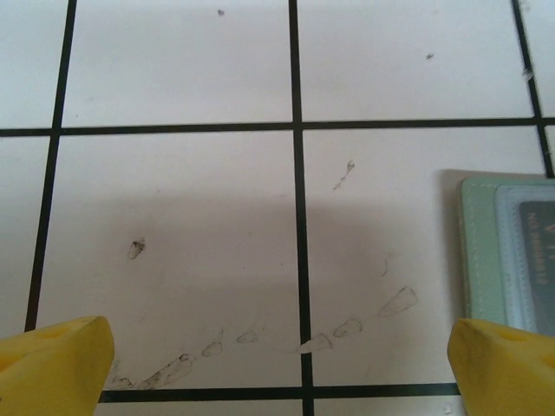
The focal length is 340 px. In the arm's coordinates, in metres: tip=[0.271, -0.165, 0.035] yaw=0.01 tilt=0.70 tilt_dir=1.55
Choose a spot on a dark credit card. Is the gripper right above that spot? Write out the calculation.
Dark credit card: at (536, 212)
Spot straight below the gripper: (278, 325)
Gap right in the picture ≈ 0.091 m
Gap up in the picture ≈ 0.039 m
Picture right, in the arm's axes = (cos(yaw), sin(yaw)) = (cos(0.01), sin(0.01)) = (1.000, 0.010)
Picture up, in the arm's axes = (-sin(yaw), cos(yaw)) = (-0.010, 1.000)
Move = gap right * picture right + gap up * picture up = 0.091 * (1.000, 0.010) + 0.039 * (-0.010, 1.000) = (0.091, 0.040) m
New position = tip + move = (0.271, -0.165) + (0.091, 0.040) = (0.362, -0.125) m
Length of the move = sqrt(0.091^2 + 0.040^2) = 0.099 m
Lined up (within 0.02 m)? 0.099 >= 0.02, so no
